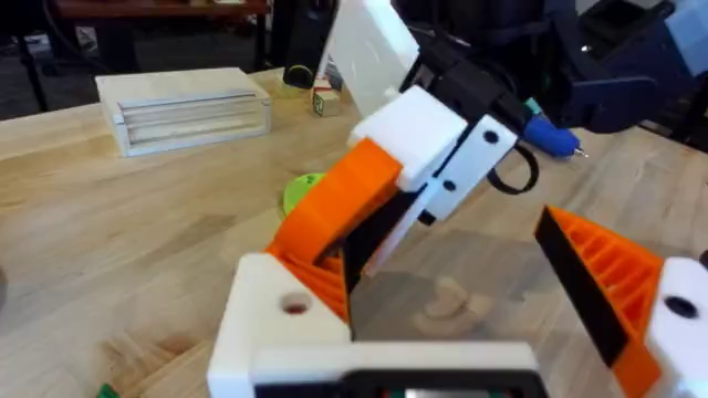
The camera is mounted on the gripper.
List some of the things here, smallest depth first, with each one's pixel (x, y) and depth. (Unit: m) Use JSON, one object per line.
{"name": "beige wooden piece", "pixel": [118, 271], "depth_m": 0.339}
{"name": "small green object", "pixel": [299, 187], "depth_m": 0.441}
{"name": "white wooden box", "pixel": [146, 113], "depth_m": 0.474}
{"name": "beige wooden piece", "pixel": [329, 103], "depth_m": 0.614}
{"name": "blue pen", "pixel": [540, 132], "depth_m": 0.644}

